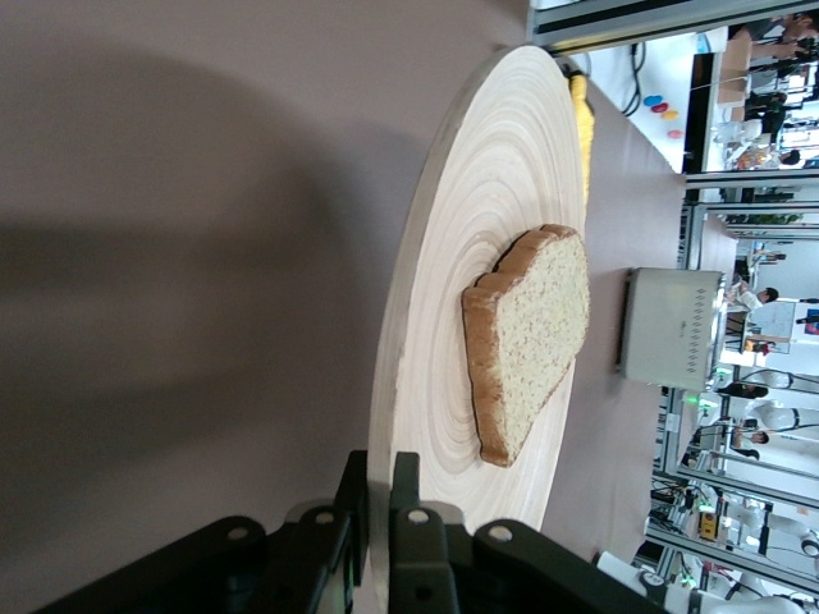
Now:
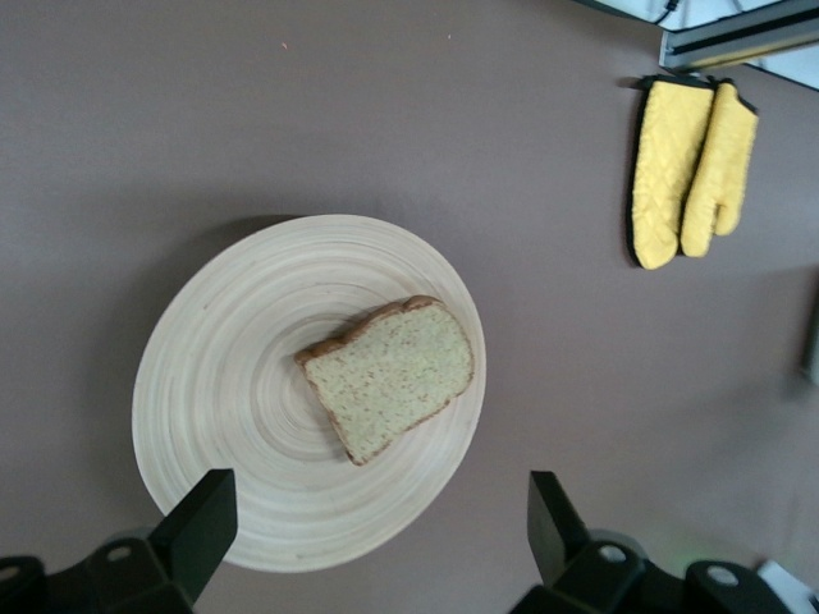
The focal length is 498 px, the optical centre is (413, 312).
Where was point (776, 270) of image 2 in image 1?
[601, 273]
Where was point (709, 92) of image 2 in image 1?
[567, 81]
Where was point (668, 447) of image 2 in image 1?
hidden
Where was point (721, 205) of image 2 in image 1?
hidden
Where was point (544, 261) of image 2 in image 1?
hidden
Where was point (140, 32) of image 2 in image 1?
out of view
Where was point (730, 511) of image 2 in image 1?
[578, 511]
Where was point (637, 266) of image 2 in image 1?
hidden
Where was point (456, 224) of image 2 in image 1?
[338, 185]
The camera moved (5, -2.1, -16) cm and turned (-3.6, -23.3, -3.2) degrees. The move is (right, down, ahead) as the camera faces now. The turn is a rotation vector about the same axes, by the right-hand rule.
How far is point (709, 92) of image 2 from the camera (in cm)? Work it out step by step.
Same point in image 1: (567, 81)
Lens distortion: small
Corrected for the turn = (567, 81) rotated by (3.6, 23.3, 3.2) degrees = (871, -9)
Disparity in x = 871 − 709 = 162 px
Pixels from centre = 871 − 413 = 458 px
Depth = (focal length × move right − pixels from centre × move ahead) / disparity = (498 × 5 − 458 × (-16)) / 162 = (2490 − (-7328)) / 162 = 9818 / 162 = 60.6 cm
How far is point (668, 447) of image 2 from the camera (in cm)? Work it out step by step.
Same point in image 1: hidden, so can't triangulate
Depth by eye ≈ 77.1 cm
